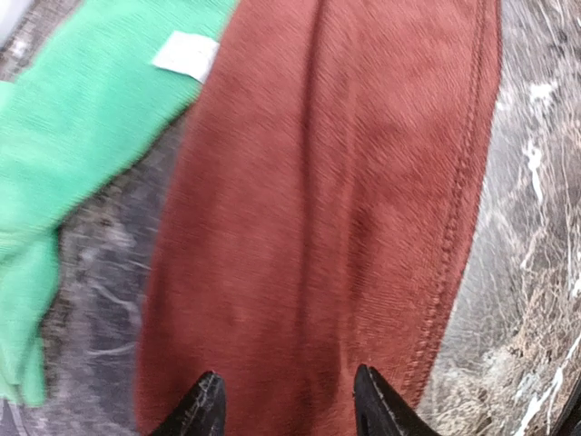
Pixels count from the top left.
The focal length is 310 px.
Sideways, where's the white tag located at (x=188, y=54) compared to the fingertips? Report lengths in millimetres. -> left by 51 mm
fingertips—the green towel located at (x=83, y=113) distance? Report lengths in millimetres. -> 166 mm
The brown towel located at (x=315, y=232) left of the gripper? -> no
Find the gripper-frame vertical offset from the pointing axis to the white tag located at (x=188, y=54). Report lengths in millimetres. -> up by 107 mm
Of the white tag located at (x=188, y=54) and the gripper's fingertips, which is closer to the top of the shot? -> the white tag located at (x=188, y=54)
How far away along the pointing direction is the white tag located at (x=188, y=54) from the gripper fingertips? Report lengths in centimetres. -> 9.9 cm
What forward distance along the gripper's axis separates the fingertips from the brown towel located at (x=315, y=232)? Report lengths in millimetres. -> 53 mm
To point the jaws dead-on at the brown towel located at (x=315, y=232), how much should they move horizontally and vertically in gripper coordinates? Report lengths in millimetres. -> right by 11 mm; up by 30 mm
